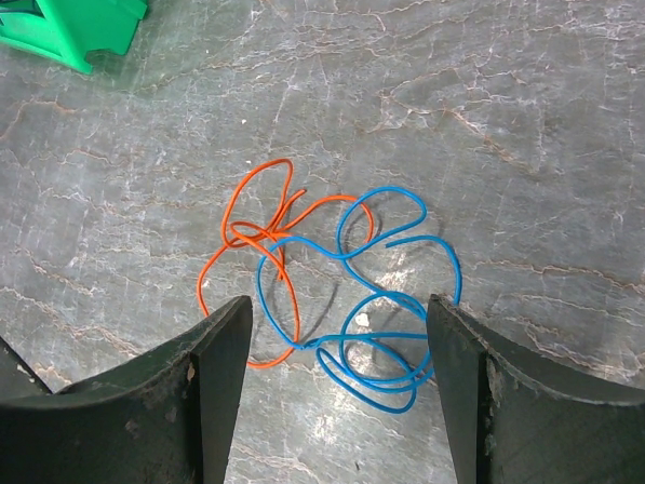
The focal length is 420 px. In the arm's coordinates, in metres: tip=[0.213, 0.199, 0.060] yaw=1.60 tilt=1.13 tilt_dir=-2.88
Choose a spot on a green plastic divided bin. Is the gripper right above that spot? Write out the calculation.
Green plastic divided bin: pixel (72, 26)
Going straight down, the gripper lands at: (384, 315)
Offset right in the picture ≈ -0.183 m
Offset up in the picture ≈ 0.183 m
Picture right, in the arm's axes = (cos(yaw), sin(yaw)) = (cos(1.60), sin(1.60)) = (-0.029, 1.000)
Picture up, in the arm's axes = (-sin(yaw), cos(yaw)) = (-1.000, -0.029)
Move = offset right × picture right + offset up × picture up = -0.183 × (-0.029, 1.000) + 0.183 × (-1.000, -0.029) = (-0.178, -0.188) m
Goal = tip + move = (0.213, 0.199) + (-0.178, -0.188) = (0.035, 0.011) m
Length of the move = √((-0.178)² + (-0.188)²) = 0.259 m
Lined up (within 0.02 m)? 0.259 ≥ 0.02, so no
